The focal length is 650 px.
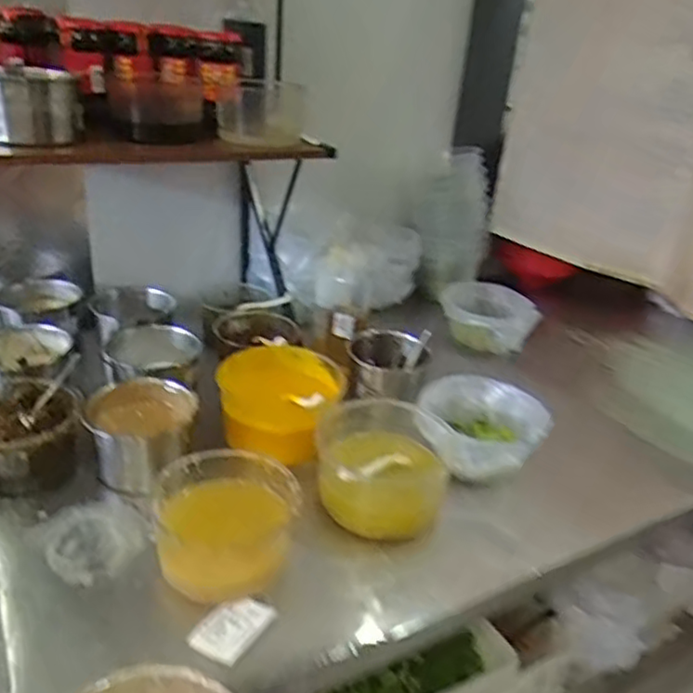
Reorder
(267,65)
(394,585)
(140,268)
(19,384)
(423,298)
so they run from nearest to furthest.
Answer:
(394,585)
(19,384)
(267,65)
(140,268)
(423,298)

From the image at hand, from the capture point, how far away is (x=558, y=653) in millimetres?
1301

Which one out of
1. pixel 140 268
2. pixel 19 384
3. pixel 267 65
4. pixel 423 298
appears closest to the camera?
pixel 19 384

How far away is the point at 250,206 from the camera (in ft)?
4.117

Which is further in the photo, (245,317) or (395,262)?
(395,262)

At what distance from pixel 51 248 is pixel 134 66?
493 mm

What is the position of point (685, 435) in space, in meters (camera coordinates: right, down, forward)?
(0.594, 0.156, 1.128)

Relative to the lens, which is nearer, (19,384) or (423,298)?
(19,384)

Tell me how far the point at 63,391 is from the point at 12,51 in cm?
50.5

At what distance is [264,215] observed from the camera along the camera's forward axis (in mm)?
1205

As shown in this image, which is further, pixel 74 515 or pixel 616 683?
pixel 616 683

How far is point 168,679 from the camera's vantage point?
0.422 meters

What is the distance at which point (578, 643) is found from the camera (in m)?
1.297

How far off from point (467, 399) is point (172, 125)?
58.8 centimetres

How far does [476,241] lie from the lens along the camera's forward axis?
1.444 metres

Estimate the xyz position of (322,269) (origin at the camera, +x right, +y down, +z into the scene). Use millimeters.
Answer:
(-41, -134, 1145)

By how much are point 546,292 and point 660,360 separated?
0.317 metres

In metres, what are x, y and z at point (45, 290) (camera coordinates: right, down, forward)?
(-0.531, -0.099, 1.167)

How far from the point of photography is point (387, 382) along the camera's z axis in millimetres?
994

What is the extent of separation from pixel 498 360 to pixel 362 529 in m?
0.607

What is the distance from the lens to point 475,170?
1430 millimetres

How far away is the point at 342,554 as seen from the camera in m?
0.768

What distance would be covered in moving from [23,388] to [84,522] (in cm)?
21.9
